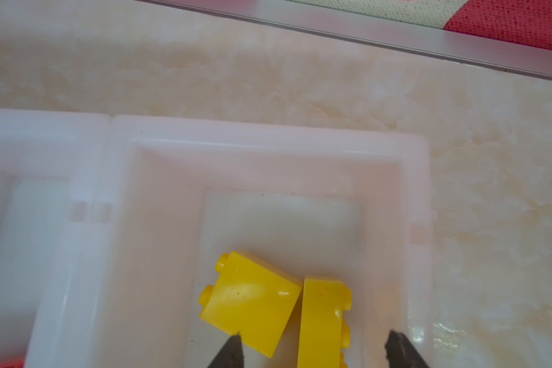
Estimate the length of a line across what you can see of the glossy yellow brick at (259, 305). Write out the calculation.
Physical size ≈ 3.8 cm
Edges: (215, 282), (287, 320)
Size in pixels = sqrt((287 - 215)^2 + (320 - 282)^2) = 81 px
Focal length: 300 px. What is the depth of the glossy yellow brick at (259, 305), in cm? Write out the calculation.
Distance from the camera = focal length * physical size / size in pixels = 300 * 3.8 / 81 = 14.1 cm
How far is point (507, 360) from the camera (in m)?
0.17
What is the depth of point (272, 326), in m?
0.14
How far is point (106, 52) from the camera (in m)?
0.21
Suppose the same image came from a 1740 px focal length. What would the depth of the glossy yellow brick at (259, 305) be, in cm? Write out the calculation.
Distance from the camera = focal length * physical size / size in pixels = 1740 * 3.8 / 81 = 81.6 cm
